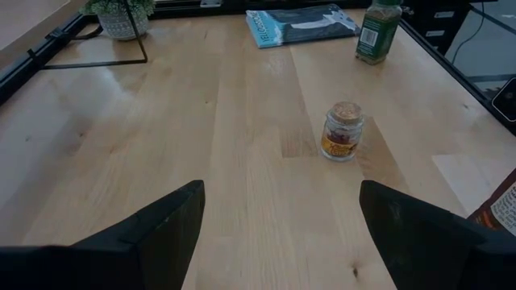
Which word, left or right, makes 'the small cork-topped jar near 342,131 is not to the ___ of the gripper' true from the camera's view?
left
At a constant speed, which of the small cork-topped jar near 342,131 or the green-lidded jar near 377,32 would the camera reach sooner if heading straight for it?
the small cork-topped jar
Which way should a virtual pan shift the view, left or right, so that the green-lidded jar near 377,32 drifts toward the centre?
right
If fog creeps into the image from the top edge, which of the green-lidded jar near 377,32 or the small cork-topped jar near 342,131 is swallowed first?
the green-lidded jar
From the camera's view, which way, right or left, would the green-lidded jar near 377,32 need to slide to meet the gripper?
left
